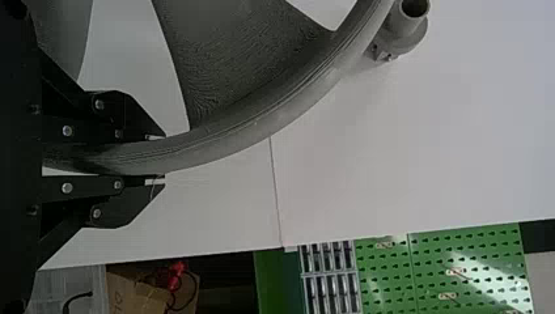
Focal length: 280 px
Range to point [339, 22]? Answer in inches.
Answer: Point [339, 22] lies at roughly 18.1 inches from the camera.
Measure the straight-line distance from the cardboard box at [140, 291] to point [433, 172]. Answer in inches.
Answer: The cardboard box at [140, 291] and point [433, 172] are 30.1 inches apart.
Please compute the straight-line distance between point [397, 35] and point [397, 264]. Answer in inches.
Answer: As the crow flies, point [397, 35] to point [397, 264] is 44.4 inches.
